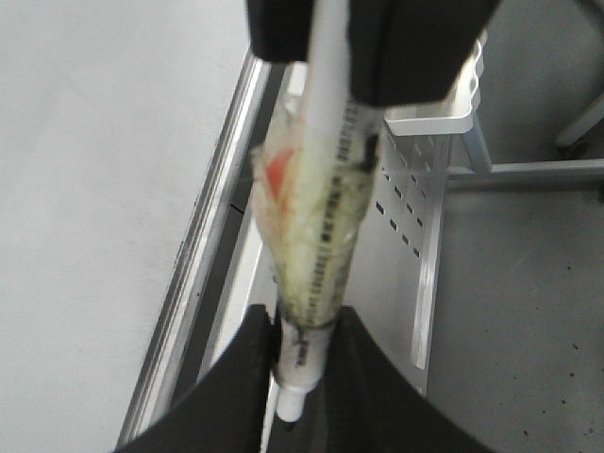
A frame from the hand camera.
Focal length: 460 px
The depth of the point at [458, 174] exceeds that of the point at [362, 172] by 0.941 m.
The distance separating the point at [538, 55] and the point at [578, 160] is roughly 0.356 m.
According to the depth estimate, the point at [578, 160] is 0.915 m from the camera.
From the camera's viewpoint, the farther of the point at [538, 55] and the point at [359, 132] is the point at [538, 55].
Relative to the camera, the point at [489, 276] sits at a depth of 0.969 m.
